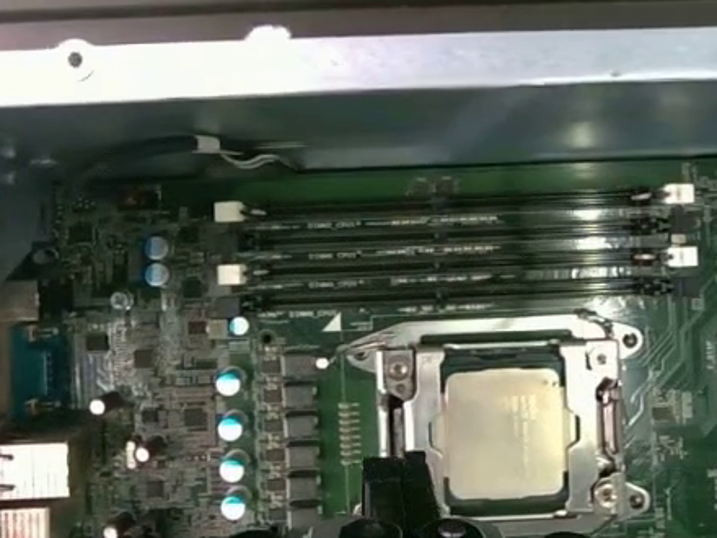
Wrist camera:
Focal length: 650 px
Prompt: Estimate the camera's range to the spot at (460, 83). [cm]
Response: Its depth is about 7.6 cm.

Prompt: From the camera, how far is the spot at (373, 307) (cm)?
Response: 22.5 cm, roughly.

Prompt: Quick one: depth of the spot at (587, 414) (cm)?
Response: It's about 22.0 cm away.

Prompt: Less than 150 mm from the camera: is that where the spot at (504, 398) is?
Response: No

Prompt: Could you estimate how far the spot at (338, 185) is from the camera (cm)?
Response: Looks like 22.2 cm.

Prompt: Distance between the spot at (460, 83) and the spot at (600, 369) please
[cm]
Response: It's about 17.1 cm.

